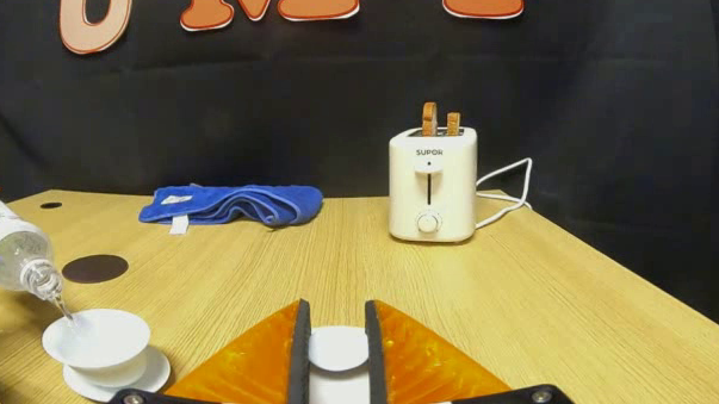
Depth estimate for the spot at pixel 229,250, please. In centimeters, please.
~53.0 cm
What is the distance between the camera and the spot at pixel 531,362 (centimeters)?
~25.6 cm
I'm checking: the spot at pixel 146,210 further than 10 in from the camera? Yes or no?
yes
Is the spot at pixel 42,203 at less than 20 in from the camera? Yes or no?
no
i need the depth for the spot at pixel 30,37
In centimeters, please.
~64.0 cm
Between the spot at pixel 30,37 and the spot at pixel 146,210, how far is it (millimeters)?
~688 mm
